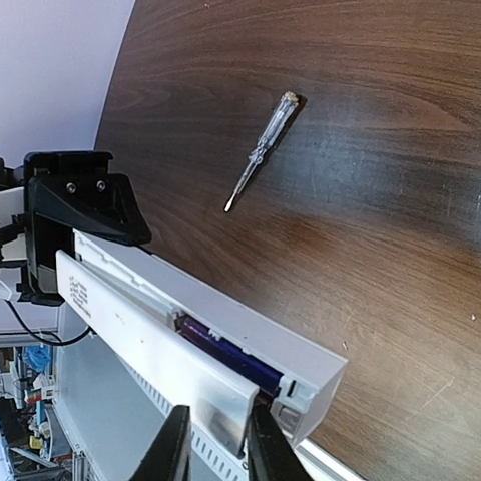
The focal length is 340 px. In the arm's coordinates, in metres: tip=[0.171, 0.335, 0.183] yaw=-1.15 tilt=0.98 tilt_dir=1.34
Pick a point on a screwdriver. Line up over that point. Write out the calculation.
Screwdriver: pixel (290, 100)
Where the gripper would land: (218, 420)
Offset right in the picture ≈ -0.079 m, ignoring height (the point only appears right of the landing spot because of the viewpoint)
Offset up in the picture ≈ 0.192 m
Picture right, in the arm's axes = (cos(yaw), sin(yaw)) = (cos(-1.15), sin(-1.15)) = (0.408, -0.913)
Picture up, in the arm's axes = (-sin(yaw), cos(yaw)) = (0.913, 0.408)
Move = offset right × picture right + offset up × picture up = -0.079 × (0.408, -0.913) + 0.192 × (0.913, 0.408) = (0.143, 0.150) m
New position = tip + move = (0.171, 0.335) + (0.143, 0.150) = (0.314, 0.485) m
Length of the move = √(0.143² + 0.150²) = 0.207 m
Lined up already (within 0.02 m)? 0.207 ≥ 0.02, so no
